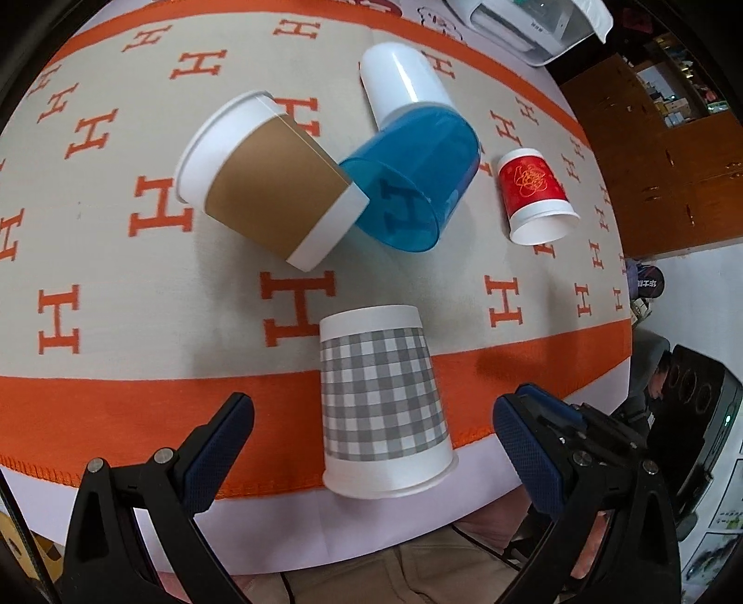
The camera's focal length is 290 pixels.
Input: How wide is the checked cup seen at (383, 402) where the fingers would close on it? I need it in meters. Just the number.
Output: 0.057
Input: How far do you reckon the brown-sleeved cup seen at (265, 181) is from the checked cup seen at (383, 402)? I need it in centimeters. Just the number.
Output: 10.9
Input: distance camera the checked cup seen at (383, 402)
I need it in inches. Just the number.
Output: 4.7
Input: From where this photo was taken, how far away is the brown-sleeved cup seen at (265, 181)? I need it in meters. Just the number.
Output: 0.109
